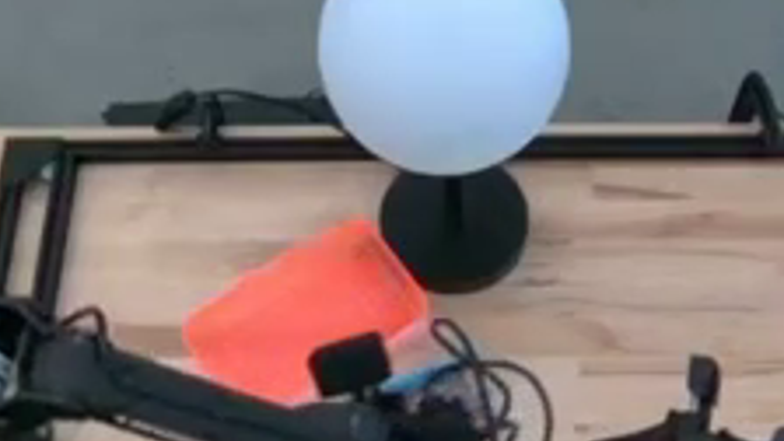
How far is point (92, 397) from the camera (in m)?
0.660
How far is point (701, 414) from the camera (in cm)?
89.6
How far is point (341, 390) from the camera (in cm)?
87.6
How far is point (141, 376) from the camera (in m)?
0.678
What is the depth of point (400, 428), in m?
0.759
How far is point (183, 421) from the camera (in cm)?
68.1
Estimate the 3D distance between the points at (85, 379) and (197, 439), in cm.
7.5
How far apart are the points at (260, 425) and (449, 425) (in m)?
0.193
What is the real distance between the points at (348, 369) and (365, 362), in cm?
1.5
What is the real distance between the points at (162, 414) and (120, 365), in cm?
3.9
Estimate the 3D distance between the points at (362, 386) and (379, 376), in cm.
1.6
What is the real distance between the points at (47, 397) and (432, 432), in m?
0.301
